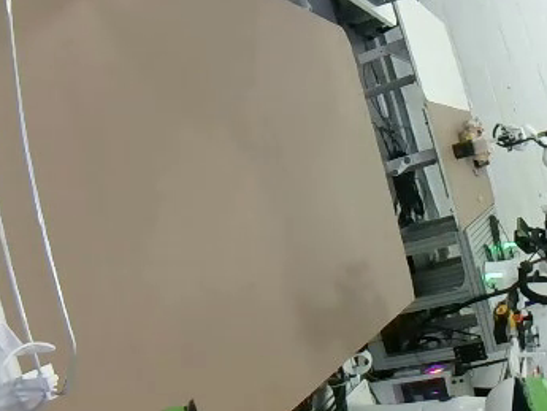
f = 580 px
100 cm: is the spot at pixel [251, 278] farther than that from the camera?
no

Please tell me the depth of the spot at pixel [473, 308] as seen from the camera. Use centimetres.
252

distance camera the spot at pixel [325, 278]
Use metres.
0.83

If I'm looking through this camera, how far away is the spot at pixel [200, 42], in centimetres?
69

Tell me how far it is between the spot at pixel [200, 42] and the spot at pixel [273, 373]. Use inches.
16

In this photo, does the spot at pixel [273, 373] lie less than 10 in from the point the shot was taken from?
no

